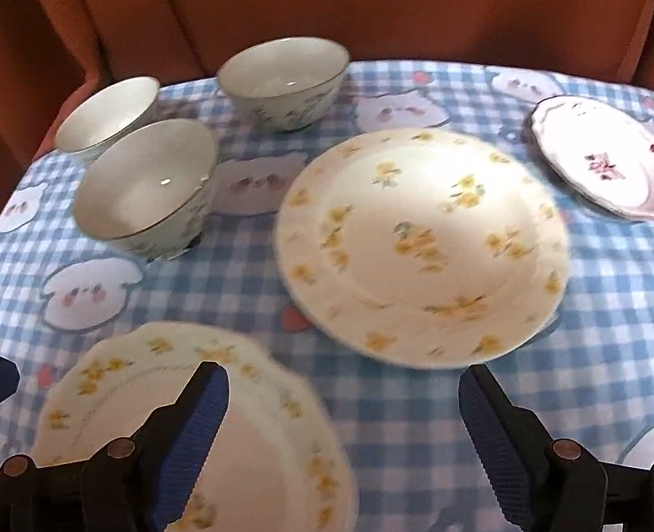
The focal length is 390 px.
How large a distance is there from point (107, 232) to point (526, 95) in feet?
1.532

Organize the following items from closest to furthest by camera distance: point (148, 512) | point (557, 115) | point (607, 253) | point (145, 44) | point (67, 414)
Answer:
point (148, 512) < point (67, 414) < point (607, 253) < point (557, 115) < point (145, 44)

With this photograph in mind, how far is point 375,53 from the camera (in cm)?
43.4

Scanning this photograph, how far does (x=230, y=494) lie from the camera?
0.193 meters

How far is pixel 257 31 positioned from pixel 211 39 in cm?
6.2

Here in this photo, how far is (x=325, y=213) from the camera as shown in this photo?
282 millimetres

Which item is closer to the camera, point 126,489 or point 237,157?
point 126,489

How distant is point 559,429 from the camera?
0.663 ft

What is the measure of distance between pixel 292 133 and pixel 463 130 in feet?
0.568

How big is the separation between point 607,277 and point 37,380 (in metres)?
0.478

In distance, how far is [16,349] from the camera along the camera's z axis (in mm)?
272

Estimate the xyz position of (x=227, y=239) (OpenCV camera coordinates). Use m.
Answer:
(-0.081, -0.022, 0.312)

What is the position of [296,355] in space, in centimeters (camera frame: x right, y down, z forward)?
(-2.0, 5.9, 25.2)

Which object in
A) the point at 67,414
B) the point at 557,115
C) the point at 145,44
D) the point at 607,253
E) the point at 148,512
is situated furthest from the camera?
the point at 145,44

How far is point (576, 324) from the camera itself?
239 millimetres

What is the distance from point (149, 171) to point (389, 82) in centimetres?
28.6

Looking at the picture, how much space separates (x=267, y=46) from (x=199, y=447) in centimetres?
39.2

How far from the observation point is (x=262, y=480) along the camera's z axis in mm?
193

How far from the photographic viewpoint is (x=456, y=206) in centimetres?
29.5

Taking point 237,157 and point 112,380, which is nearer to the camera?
point 112,380

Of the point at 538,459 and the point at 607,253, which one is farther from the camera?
the point at 607,253

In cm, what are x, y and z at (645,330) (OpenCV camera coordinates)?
(24.7, 5.0, 22.7)

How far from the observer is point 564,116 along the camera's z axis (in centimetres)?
33.4
